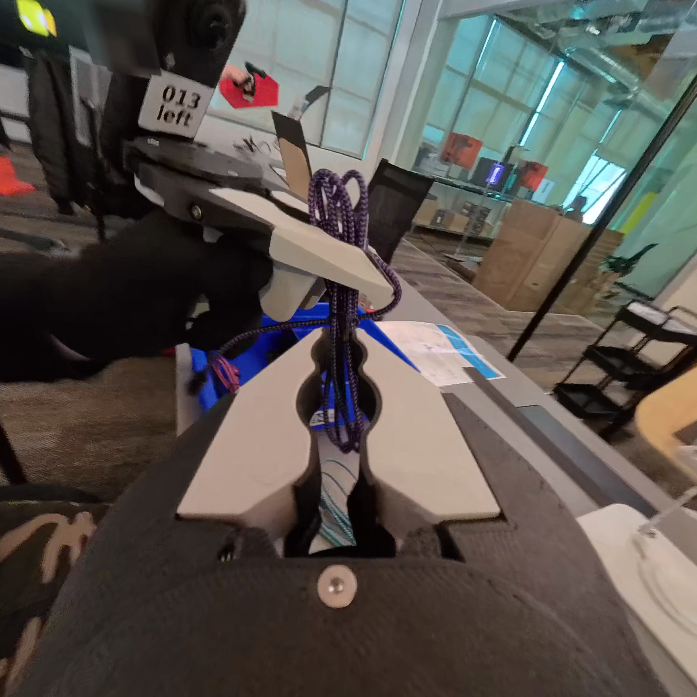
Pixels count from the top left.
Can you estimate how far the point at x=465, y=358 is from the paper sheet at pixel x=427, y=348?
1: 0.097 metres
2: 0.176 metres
1: 0.097 metres

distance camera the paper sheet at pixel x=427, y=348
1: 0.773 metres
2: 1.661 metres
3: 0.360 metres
1: 0.773 metres

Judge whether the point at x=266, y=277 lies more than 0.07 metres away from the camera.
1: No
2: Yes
2: Yes

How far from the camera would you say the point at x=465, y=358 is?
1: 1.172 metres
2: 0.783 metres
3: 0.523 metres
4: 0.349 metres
2: 0.783 metres

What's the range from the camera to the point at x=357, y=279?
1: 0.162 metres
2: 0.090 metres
1: 0.162 metres

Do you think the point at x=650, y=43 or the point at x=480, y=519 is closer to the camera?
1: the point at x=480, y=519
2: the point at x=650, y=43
1: the point at x=480, y=519

